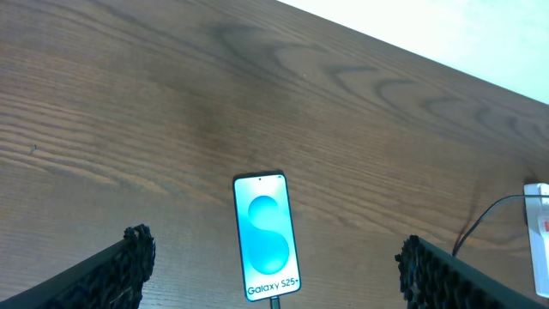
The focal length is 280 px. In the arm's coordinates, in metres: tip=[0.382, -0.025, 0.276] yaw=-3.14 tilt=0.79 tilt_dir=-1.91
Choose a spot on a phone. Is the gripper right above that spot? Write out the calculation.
Phone: pixel (271, 275)
Spot straight below the gripper: (205, 238)
Offset right in the image ≈ 0.086 m
Offset up in the image ≈ -0.047 m
Image right, in the arm's axes = (cos(yaw), sin(yaw)) = (cos(-3.14), sin(-3.14)) = (-1.000, -0.002)
Image up, in the arm's axes = (-sin(yaw), cos(yaw)) = (0.002, -1.000)
Move = offset right × image right + offset up × image up = 0.086 × (-1.000, -0.002) + (-0.047) × (0.002, -1.000) = (-0.086, 0.047) m
Goal = tip + move = (0.382, -0.025) + (-0.086, 0.047) = (0.296, 0.022) m
Distance to move = √((-0.086)² + 0.047²) = 0.098 m
Lined up (within 0.02 m)? 0.098 ≥ 0.02, so no
